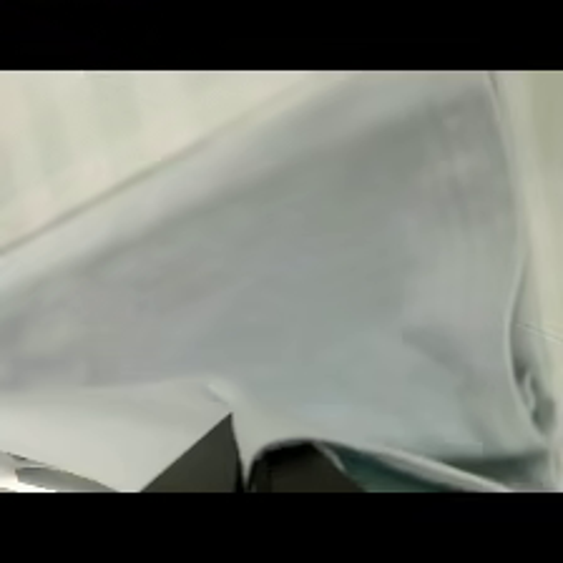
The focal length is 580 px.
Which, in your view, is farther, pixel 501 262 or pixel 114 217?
pixel 114 217

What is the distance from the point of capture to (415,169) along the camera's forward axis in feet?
0.711

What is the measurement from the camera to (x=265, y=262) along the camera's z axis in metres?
0.277

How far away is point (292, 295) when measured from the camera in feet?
0.889

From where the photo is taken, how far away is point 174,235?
316 millimetres

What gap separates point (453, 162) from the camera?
0.207 m

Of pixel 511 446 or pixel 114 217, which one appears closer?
pixel 511 446

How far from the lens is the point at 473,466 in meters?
0.232

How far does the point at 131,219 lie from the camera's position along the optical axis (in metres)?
0.338

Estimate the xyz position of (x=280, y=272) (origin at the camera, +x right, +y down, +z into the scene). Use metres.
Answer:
(0.017, -0.019, 0.273)

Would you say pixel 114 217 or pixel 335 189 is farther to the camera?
pixel 114 217

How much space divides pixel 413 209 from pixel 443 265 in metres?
0.024

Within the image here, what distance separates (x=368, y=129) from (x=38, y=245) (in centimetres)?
27.4

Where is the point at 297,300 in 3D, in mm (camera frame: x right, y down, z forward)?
(25, -6, 269)

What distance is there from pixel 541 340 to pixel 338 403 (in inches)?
3.76

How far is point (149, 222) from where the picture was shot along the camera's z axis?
0.328 meters

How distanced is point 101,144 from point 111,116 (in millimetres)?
20

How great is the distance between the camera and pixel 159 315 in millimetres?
341

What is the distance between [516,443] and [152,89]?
0.238 meters

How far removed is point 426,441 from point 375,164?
0.116 m

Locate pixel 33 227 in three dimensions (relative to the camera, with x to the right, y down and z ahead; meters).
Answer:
(-0.152, -0.062, 0.417)
